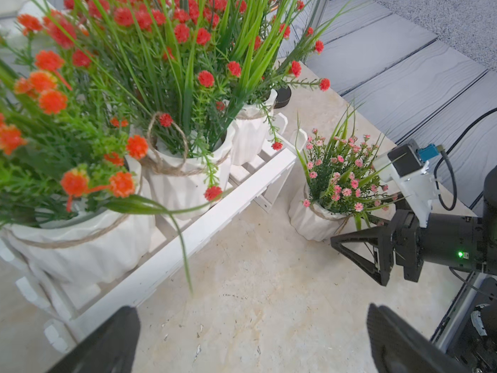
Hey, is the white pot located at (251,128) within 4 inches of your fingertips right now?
No.
